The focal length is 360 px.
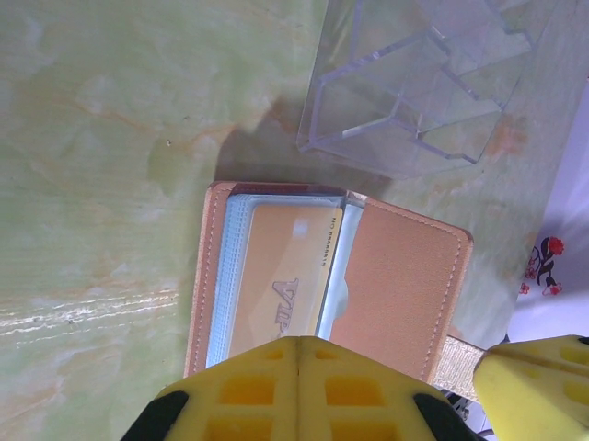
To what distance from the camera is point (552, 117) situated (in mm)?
475

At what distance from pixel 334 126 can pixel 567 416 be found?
0.144 m

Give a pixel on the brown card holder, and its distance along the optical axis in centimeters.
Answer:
(398, 277), 15.8 centimeters

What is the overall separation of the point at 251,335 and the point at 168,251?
0.160ft

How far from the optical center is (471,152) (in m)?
0.317

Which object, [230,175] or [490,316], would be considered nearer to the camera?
[230,175]

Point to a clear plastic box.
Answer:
[414,83]

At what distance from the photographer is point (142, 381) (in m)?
0.146

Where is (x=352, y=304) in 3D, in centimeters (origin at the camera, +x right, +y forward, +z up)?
(2.6, 16.7, -3.9)

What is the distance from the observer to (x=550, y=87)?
43.7 centimetres

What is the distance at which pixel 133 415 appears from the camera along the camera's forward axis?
0.485 feet

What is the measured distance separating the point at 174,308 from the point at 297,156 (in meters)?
0.088

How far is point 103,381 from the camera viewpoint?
0.442 ft

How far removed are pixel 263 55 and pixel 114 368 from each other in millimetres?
136

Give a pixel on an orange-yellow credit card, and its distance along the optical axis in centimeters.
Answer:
(281, 286), 15.1 centimeters

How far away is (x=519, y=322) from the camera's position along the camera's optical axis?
2.223 feet

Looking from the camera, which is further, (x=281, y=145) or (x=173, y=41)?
(x=281, y=145)

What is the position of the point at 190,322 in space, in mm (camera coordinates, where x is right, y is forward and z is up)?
(-45, 155, -44)

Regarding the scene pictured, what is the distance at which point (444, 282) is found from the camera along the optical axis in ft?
0.498

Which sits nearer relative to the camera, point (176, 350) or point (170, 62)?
point (170, 62)
